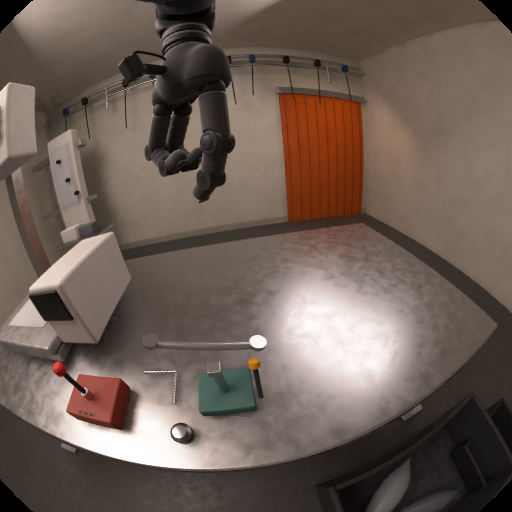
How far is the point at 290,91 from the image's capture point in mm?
2769

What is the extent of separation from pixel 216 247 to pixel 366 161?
4130 mm

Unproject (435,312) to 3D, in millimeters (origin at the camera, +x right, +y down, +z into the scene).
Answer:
(703, 221, 562)

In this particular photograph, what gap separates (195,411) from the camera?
0.404 metres

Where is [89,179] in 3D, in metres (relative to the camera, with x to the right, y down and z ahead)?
(-3.301, -1.517, 2.912)

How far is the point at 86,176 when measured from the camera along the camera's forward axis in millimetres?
2866

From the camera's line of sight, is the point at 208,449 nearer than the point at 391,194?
Yes

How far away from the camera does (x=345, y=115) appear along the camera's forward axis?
312.8 centimetres

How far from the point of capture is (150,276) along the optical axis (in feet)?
3.343

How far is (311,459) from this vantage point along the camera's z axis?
71.6 centimetres

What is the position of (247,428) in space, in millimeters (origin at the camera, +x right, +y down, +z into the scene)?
(-20, 407, 363)

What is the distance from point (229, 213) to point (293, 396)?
3.619 metres

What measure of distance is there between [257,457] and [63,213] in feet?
12.878

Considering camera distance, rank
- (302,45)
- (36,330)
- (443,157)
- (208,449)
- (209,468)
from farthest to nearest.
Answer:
(302,45)
(443,157)
(36,330)
(208,449)
(209,468)

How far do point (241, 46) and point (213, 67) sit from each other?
4162 millimetres

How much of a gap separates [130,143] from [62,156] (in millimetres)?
1302

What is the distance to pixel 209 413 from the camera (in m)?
0.379

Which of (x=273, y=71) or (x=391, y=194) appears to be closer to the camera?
(x=273, y=71)

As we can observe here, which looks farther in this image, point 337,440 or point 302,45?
point 302,45

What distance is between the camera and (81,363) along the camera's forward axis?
0.494m

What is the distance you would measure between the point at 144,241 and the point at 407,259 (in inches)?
165.12

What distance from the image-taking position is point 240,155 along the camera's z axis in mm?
3336

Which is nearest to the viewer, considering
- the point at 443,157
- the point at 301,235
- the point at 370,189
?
the point at 301,235
